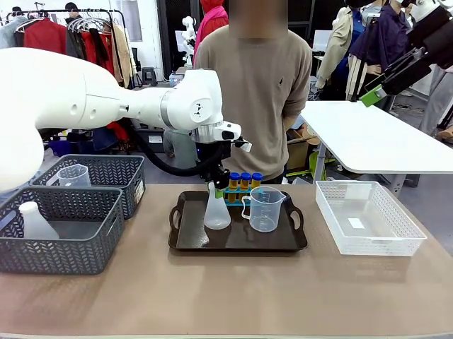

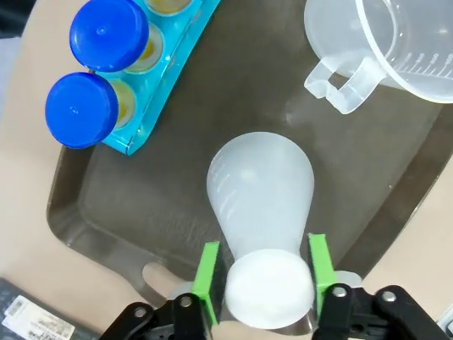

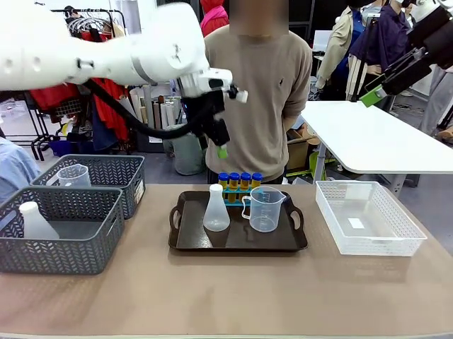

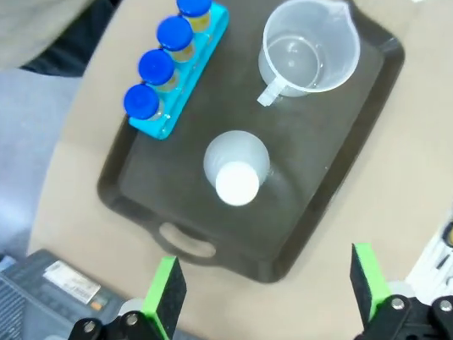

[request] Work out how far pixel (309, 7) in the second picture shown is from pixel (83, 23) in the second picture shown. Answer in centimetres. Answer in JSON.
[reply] {"value_cm": 14.7}
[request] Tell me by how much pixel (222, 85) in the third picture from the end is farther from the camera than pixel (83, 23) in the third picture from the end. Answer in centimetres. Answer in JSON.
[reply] {"value_cm": 12.0}
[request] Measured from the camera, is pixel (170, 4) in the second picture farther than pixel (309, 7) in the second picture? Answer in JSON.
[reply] {"value": false}
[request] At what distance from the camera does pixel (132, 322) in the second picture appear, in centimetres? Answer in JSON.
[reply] {"value_cm": 9.4}
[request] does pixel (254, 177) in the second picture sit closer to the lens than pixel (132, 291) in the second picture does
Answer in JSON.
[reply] {"value": true}
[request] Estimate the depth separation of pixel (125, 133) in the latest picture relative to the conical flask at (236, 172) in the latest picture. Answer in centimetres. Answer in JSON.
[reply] {"value_cm": 11.4}
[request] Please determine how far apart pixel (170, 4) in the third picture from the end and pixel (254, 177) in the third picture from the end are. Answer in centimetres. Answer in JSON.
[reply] {"value_cm": 11.1}
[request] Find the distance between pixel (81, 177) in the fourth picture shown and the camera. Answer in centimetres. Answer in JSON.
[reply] {"value_cm": 42.1}
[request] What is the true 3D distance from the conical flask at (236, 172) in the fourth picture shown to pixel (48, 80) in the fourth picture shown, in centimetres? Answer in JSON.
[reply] {"value_cm": 142.1}
